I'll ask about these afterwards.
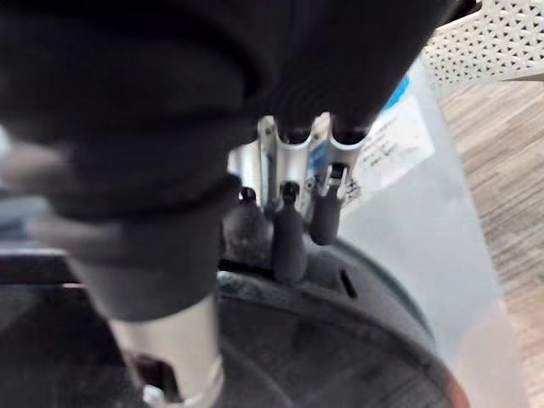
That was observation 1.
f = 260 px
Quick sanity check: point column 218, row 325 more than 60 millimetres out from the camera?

yes

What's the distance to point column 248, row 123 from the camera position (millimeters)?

around 63 millimetres

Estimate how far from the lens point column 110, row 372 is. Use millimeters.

around 105 millimetres

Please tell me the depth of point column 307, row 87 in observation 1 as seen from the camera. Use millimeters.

around 66 millimetres

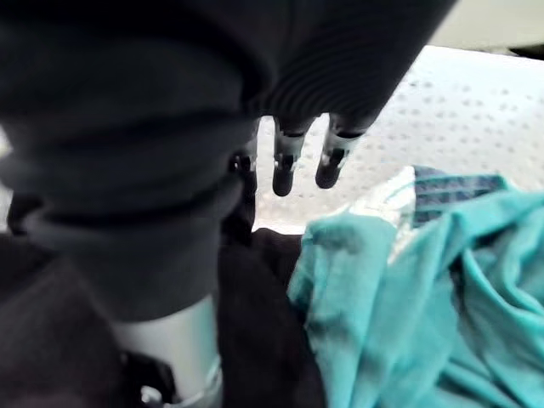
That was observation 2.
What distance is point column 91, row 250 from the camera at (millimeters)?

around 48 millimetres

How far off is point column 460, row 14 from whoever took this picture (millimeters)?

around 201 millimetres

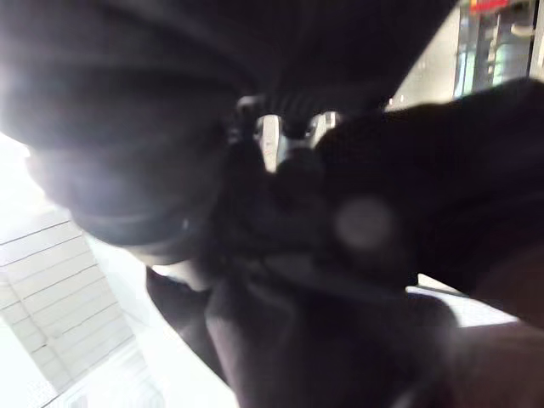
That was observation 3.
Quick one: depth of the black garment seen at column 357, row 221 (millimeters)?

around 70 millimetres

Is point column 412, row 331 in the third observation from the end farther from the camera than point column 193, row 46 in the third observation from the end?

yes

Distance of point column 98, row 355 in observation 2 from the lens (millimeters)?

around 80 millimetres

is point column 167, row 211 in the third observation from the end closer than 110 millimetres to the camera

yes

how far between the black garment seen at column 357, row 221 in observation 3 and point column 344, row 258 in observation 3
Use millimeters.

around 11 millimetres

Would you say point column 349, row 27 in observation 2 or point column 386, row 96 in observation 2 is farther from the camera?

point column 386, row 96 in observation 2

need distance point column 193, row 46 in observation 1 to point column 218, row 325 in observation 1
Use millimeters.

around 114 millimetres

